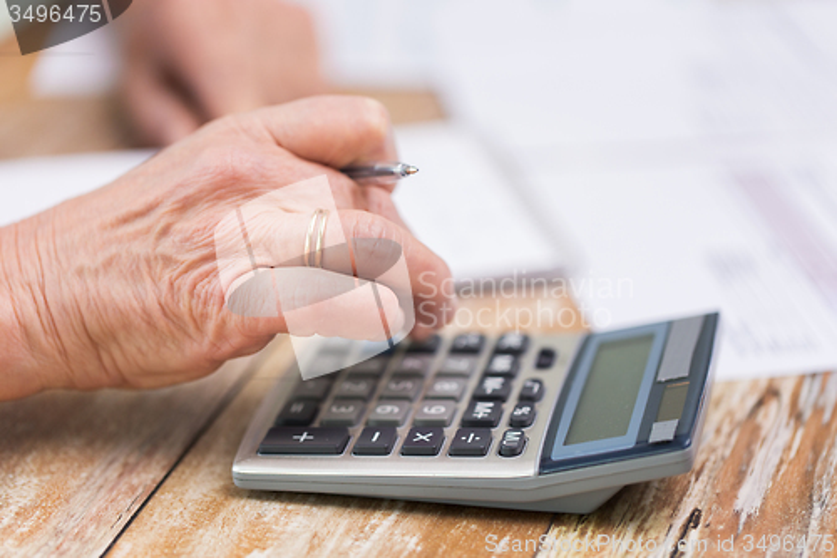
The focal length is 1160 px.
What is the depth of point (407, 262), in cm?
31.3
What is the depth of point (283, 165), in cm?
32.7
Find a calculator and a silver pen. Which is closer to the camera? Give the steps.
Calculator: at (487, 418), depth: about 30.8 cm
Silver pen: at (379, 171), depth: about 34.0 cm
Comparison: 30.8 < 34.0
Closer: calculator
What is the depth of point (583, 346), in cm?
34.1
